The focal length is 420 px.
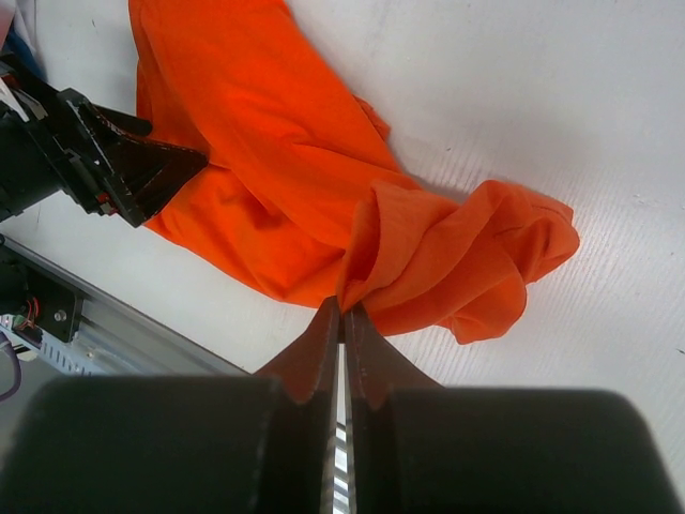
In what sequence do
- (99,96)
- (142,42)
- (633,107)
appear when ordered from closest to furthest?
(633,107)
(142,42)
(99,96)

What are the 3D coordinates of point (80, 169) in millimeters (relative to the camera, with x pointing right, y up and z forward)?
(-189, 67, 297)

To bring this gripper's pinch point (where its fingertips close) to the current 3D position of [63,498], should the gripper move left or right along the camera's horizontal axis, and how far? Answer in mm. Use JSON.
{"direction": "left", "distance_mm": 18}

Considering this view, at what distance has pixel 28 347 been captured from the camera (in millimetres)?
537

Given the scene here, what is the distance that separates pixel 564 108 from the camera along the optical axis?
0.948 feet

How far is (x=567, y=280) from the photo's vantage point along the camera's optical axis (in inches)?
11.89

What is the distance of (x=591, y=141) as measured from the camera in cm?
28.6

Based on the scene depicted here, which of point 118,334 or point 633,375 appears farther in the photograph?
point 118,334

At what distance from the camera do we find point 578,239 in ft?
0.943

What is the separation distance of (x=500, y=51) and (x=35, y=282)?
551mm

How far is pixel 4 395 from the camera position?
1.826ft

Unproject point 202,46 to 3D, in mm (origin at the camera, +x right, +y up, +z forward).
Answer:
(-115, 176, 338)

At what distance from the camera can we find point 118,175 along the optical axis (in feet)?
0.936

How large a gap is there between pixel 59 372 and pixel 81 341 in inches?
2.65

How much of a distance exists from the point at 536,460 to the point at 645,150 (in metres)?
0.321

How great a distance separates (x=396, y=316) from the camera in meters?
0.169

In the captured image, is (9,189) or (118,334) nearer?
(9,189)

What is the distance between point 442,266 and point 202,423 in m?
0.153

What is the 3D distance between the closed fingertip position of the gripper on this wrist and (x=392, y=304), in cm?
2.1

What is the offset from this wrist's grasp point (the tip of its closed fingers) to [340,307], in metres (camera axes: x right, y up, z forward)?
(0.000, 0.003, -0.017)

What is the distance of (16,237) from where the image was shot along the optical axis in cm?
51.9

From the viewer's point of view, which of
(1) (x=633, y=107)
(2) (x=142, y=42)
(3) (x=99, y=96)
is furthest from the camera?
(3) (x=99, y=96)

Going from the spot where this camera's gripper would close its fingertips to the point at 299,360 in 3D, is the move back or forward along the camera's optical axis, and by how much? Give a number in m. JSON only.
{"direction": "back", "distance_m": 0.060}

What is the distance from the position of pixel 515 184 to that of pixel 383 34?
0.511ft

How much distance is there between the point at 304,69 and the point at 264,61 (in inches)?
1.34

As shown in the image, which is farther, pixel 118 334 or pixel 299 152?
pixel 118 334

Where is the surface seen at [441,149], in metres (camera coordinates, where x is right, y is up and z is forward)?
(0.076, 0.088, 0.323)
